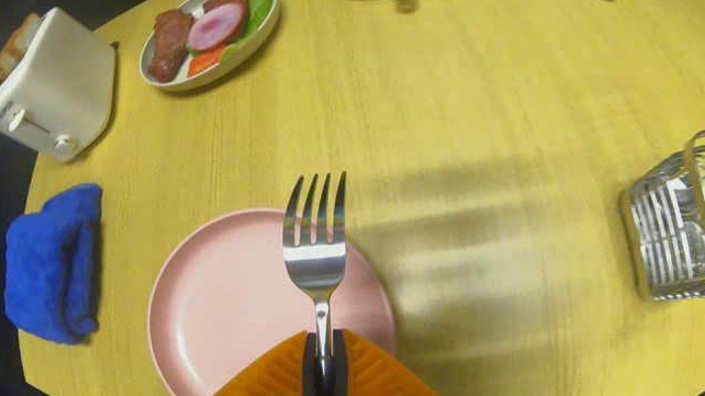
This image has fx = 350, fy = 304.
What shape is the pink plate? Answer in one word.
Round
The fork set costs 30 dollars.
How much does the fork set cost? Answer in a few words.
30 dollars
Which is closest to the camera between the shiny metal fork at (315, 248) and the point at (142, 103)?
the shiny metal fork at (315, 248)
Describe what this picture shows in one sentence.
A gripper with orange fingers holds a metal fork over a pink plate on a table, with a blue cloth, a white toaster, a dish of food and a wire basket around it.
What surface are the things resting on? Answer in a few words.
A yellowish wooden table
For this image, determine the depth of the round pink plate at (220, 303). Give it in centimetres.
approximately 25.7 cm
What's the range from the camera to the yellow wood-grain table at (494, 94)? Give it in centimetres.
approximately 27.6 cm
